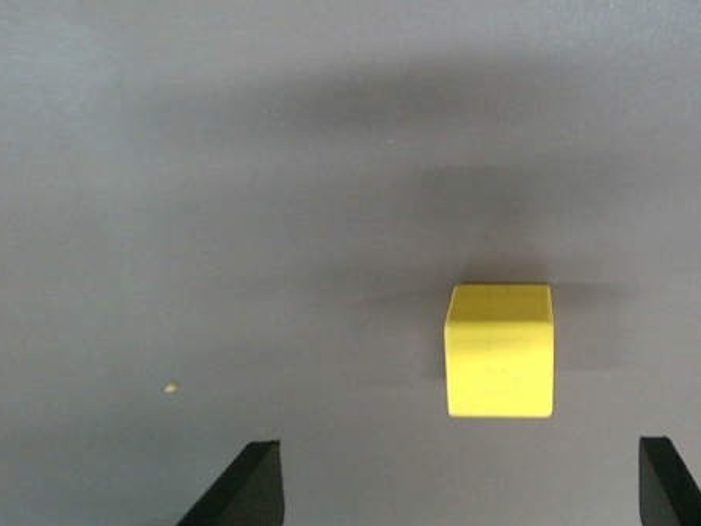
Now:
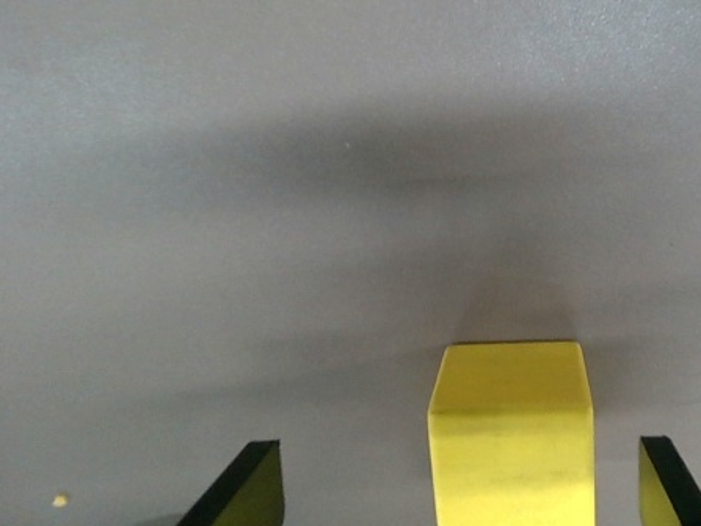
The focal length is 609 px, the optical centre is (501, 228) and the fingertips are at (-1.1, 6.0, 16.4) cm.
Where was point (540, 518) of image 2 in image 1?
[516, 398]
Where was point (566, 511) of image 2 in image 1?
[534, 393]
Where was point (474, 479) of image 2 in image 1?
[474, 371]
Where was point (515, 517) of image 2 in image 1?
[500, 397]
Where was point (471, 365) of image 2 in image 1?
[472, 297]
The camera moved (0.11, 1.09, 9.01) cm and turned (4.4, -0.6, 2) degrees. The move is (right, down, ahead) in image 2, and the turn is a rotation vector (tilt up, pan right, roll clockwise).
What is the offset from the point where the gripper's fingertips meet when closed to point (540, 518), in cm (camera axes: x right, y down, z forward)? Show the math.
Same point in image 1: (516, 398)
Lens distortion: small
With the camera's turn undone = (516, 398) rotated by (-4.4, 0.6, -2) degrees = (530, 449)
Shift in y = 449 − 518 = -69 px
Pixels from centre = 449 − 228 = 221 px
Depth = (focal length × move down − pixels from centre × move ahead) / shift = (609 × 1.09 − 221 × 9.01) / (-69) = (663.81 − 1991.21) / (-69) = -1327.4 / (-69) = 19.2 cm
Right of the camera = (x − centre x) × depth / focal length = (540 − 501) × 19.2 / 609 = 1.2 cm
Down from the camera = (y − centre y) × depth / focal length = (518 − 228) × 19.2 / 609 = 9.1 cm
From the fingertips = (right, down, depth) − fingertips = (1.2, 9.1, 19.2) − (-1.1, 6.0, 16.4) = (2.3, 3.1, 2.8) cm
Between the fingers? no
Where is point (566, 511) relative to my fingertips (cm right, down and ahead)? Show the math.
Same point in image 1: (534, 393)
Lens distortion: small
With the camera's turn undone = (534, 393) rotated by (-4.4, 0.6, -2) degrees = (548, 443)
Shift in y = 443 − 511 = -68 px
Pixels from centre = 443 − 228 = 215 px
Depth = (focal length × move down − pixels from centre × move ahead) / shift = (609 × 1.09 − 215 × 9.01) / (-68) = (663.81 − 1937.15) / (-68) = -1273.34 / (-68) = 18.7 cm
Right of the camera = (x − centre x) × depth / focal length = (566 − 501) × 18.7 / 609 = 2.0 cm
Down from the camera = (y − centre y) × depth / focal length = (511 − 228) × 18.7 / 609 = 8.7 cm
From the fingertips = (right, down, depth) − fingertips = (2.0, 8.7, 18.7) − (-1.1, 6.0, 16.4) = (3.1, 2.7, 2.3) cm
Between the fingers? no
